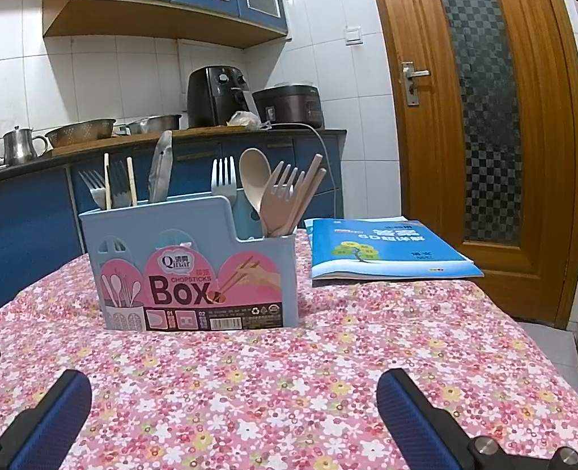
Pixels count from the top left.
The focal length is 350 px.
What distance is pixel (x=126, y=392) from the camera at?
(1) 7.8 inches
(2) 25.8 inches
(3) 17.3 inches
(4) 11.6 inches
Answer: 1
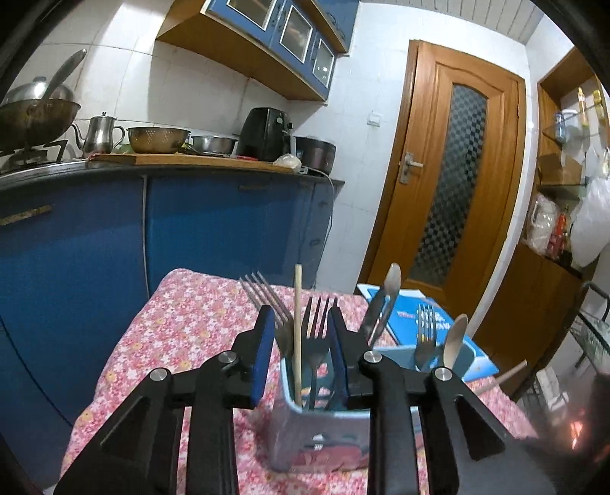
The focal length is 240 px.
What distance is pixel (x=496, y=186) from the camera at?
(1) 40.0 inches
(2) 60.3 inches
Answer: 1
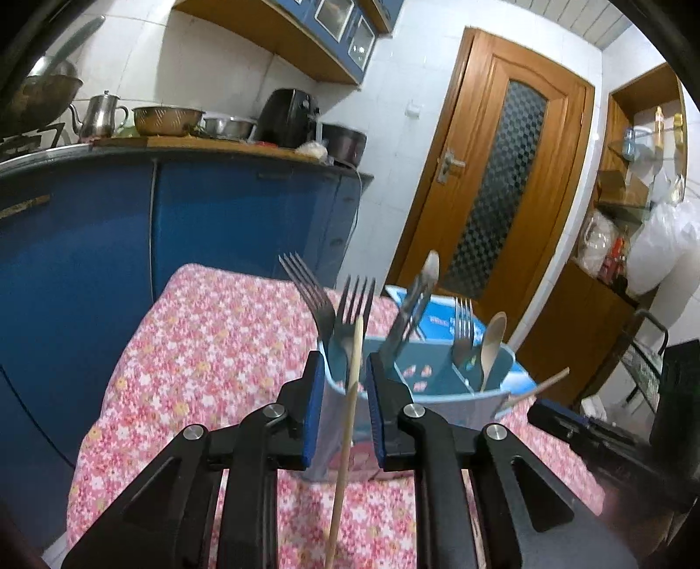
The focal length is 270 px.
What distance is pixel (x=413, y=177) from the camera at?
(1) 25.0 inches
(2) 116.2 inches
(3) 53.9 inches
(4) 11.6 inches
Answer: 3
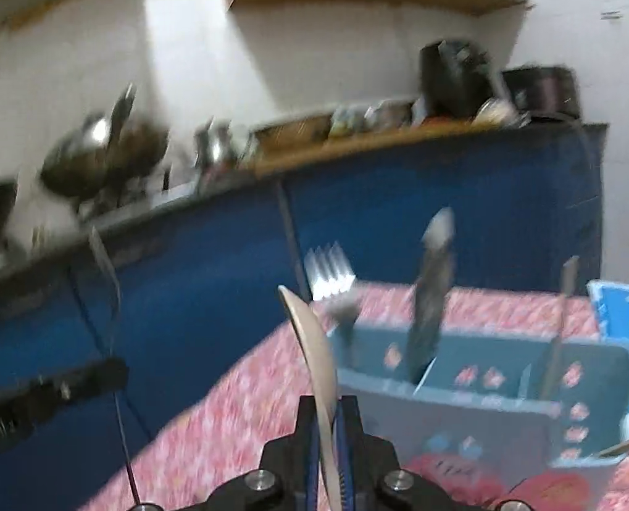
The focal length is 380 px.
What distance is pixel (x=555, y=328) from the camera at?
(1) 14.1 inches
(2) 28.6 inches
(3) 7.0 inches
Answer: 1
